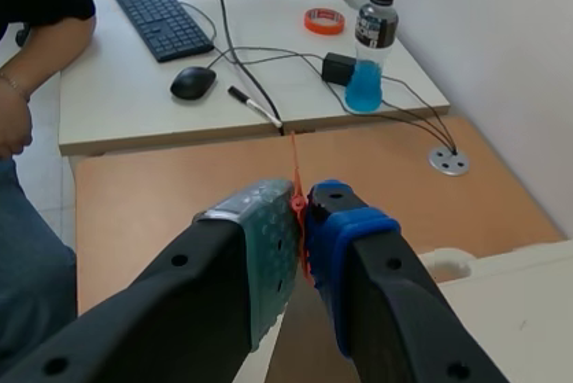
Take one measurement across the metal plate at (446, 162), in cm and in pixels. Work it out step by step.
Actual size ≈ 7.4 cm
Edge pixels: (429, 155), (469, 168)
Apparent size = √((469 - 429)² + (168 - 155)²) = 42 px
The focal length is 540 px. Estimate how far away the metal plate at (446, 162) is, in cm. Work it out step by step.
Distance from the camera = focal length · actual size / apparent size = 540 · 7.4 / 42 = 95.1 cm
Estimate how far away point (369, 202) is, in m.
0.848
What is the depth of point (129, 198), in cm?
77.8
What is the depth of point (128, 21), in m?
1.111
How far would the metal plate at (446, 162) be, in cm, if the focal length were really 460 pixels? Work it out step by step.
Distance from the camera = focal length · actual size / apparent size = 460 · 7.4 / 42 = 81.0 cm
